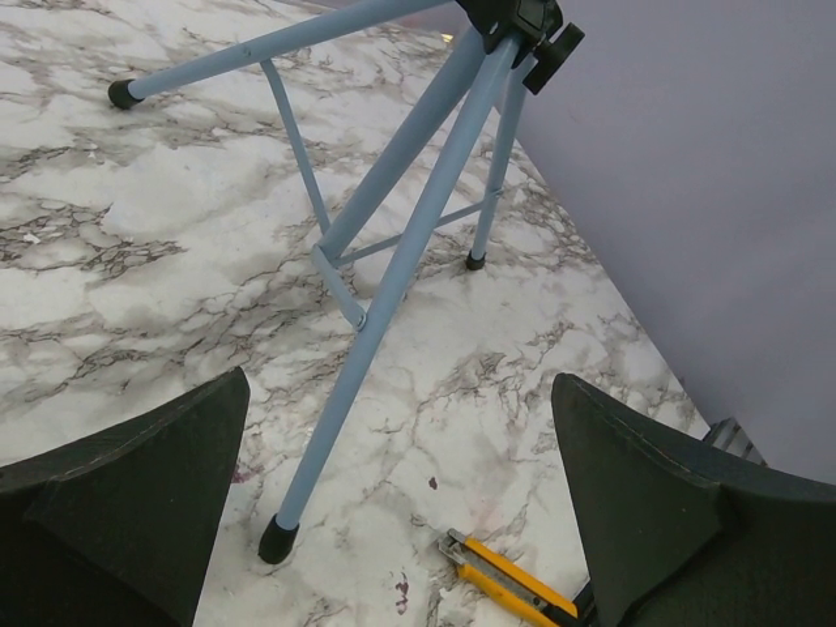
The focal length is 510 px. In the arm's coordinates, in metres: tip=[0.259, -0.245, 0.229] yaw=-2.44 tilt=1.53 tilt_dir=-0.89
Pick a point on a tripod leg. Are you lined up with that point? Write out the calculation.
Tripod leg: at (280, 534)
Spot straight below the gripper: (209, 544)
Offset right in the picture ~ 0.033 m
Offset up in the picture ~ 0.005 m
Picture right, in the arm's axes = (cos(yaw), sin(yaw)) = (cos(-2.44), sin(-2.44)) = (-0.764, -0.645)
Picture up, in the arm's axes = (-sin(yaw), cos(yaw)) = (0.645, -0.764)
Move = offset right * picture right + offset up * picture up = 0.033 * (-0.764, -0.645) + 0.005 * (0.645, -0.764) = (-0.022, -0.025) m
Goal = tip + move = (0.259, -0.245) + (-0.022, -0.025) = (0.237, -0.270) m
Distance to move = sqrt((-0.022)**2 + (-0.025)**2) = 0.033 m
Lined up (within 0.02 m)? 0.033 >= 0.02, so no
